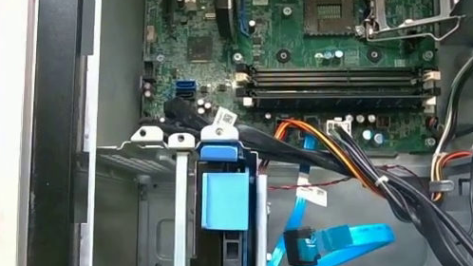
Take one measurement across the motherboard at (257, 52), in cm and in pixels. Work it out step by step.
True size ≈ 24.3 cm
Edge pixels: (144, 52), (435, 52)
Apparent size = 435 − 144 = 291 px
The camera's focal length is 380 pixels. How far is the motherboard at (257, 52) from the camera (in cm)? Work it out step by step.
Distance = focal length × true size ÷ apparent size = 380 × 24.3 ÷ 291 = 31.7 cm
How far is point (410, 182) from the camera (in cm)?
31.0
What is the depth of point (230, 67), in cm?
32.1
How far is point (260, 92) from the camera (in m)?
0.308
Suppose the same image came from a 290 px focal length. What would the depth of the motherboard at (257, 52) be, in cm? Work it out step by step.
Distance = focal length × true size ÷ apparent size = 290 × 24.3 ÷ 291 = 24.2 cm
